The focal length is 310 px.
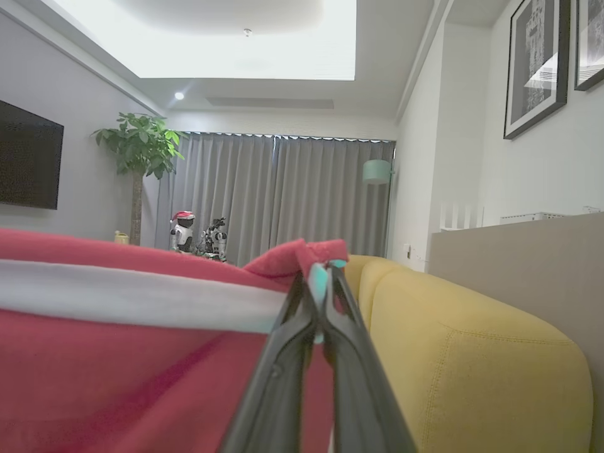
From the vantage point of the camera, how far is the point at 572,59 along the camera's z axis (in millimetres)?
1063

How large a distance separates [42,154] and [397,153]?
341.4cm

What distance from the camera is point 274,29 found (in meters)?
2.587

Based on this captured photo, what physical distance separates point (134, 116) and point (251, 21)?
5.509ft

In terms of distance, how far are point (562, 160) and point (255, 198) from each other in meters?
3.377

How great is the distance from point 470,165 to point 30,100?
3301mm

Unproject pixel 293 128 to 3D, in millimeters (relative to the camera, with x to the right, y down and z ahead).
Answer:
(-104, -1235, 4051)

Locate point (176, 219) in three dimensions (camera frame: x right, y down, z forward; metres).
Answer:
(-1.548, -0.076, 3.916)

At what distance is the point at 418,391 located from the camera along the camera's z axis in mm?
543

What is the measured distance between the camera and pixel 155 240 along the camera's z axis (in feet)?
13.268

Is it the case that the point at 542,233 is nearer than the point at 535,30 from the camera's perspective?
Yes

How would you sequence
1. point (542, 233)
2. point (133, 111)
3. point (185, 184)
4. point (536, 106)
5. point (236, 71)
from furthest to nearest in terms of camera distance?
point (185, 184) → point (133, 111) → point (236, 71) → point (536, 106) → point (542, 233)

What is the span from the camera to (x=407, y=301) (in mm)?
864

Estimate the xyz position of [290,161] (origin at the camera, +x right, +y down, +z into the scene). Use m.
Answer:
(-0.138, -0.827, 4.058)

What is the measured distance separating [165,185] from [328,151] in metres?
2.189

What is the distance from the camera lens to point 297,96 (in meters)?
3.634

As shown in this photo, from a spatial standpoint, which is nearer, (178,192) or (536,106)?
(536,106)

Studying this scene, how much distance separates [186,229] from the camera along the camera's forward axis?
3.911m

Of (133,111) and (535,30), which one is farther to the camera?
(133,111)

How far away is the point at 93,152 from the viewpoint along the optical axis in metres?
3.173

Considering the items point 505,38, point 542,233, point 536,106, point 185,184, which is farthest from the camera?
point 185,184

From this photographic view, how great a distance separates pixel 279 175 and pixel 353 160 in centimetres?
96.2

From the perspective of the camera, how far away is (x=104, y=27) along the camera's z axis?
2797mm
